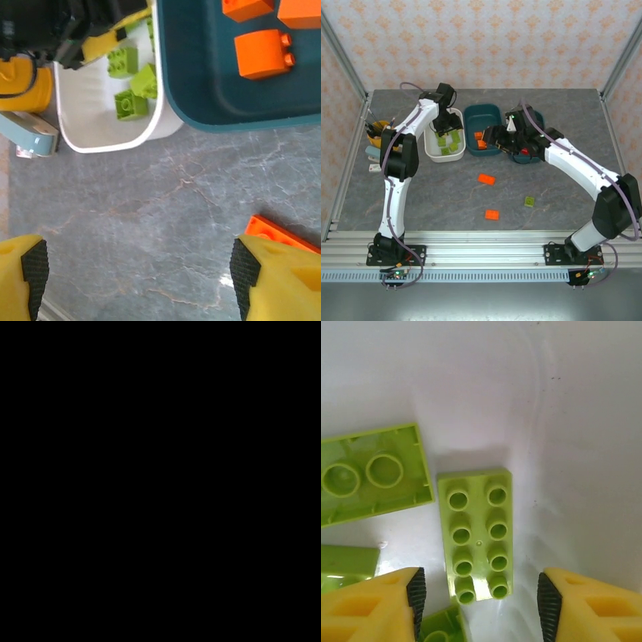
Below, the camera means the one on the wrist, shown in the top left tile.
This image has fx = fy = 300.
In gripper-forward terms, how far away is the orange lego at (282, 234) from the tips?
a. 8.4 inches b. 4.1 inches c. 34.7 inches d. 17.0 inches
b.
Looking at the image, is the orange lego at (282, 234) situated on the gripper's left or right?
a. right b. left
a.
